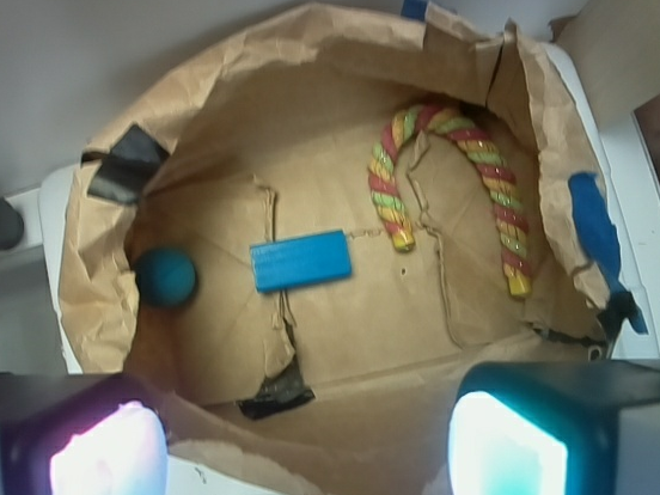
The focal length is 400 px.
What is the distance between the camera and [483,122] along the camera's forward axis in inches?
10.74

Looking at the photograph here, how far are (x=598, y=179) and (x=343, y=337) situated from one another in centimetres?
16.9

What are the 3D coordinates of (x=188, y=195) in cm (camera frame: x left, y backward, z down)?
(10.2, -27.9, -3.8)

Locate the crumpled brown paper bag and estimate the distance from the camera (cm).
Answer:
(325, 52), 21.3 cm

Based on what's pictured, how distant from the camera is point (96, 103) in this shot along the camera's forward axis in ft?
0.747

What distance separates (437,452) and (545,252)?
0.148m

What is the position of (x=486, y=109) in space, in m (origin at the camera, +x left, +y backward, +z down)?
(-0.105, -0.271, -0.093)

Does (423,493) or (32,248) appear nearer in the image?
(423,493)

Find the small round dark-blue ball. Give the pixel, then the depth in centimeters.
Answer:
(166, 276), 24.5 centimeters

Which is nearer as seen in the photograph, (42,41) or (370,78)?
(42,41)

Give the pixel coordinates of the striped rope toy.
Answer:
(494, 166)

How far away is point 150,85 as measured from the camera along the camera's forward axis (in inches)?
8.82

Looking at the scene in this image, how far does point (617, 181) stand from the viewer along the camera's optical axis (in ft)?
0.955

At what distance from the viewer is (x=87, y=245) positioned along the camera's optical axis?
16.7 cm

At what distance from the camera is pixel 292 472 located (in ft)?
0.465

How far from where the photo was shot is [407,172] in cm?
27.6

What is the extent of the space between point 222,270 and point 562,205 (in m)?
0.204

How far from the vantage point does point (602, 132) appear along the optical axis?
0.295m

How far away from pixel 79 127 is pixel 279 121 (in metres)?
0.134

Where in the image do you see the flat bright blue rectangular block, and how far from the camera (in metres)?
(300, 262), 0.254 metres

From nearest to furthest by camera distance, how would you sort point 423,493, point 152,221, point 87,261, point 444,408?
point 423,493 → point 87,261 → point 444,408 → point 152,221
